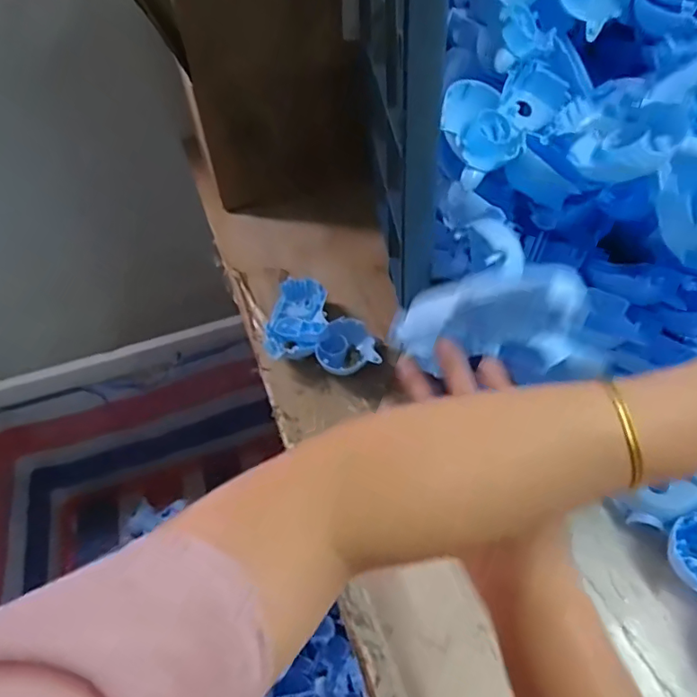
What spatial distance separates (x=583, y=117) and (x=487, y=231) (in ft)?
0.50

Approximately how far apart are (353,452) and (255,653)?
0.288ft

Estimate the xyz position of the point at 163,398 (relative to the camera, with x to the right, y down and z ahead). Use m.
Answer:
(-0.446, 0.120, 1.272)

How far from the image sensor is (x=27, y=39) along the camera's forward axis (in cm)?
95.9

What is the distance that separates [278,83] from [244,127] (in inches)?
2.87

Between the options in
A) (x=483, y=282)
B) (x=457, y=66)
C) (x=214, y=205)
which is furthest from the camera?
(x=214, y=205)

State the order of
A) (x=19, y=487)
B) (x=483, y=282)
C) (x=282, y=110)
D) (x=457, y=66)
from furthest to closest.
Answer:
(x=19, y=487) → (x=282, y=110) → (x=457, y=66) → (x=483, y=282)

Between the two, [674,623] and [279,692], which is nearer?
[674,623]

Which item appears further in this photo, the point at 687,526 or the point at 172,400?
the point at 172,400

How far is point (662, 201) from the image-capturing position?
0.38 meters

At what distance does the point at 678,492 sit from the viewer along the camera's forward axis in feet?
1.40

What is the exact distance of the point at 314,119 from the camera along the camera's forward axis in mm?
734

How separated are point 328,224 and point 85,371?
0.57m

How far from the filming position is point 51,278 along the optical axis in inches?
51.52

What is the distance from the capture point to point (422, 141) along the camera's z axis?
1.149 ft

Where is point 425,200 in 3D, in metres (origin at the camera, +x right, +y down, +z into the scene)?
(0.055, -0.106, 0.381)

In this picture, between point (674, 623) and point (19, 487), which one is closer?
point (674, 623)

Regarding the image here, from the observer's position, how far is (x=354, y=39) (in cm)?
67.1

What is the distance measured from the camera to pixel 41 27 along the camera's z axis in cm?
98.1

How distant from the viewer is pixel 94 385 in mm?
1038

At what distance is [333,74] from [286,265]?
0.848 feet

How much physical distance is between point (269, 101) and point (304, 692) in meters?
0.89

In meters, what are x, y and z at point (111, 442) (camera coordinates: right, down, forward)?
(-0.558, 0.221, 1.247)
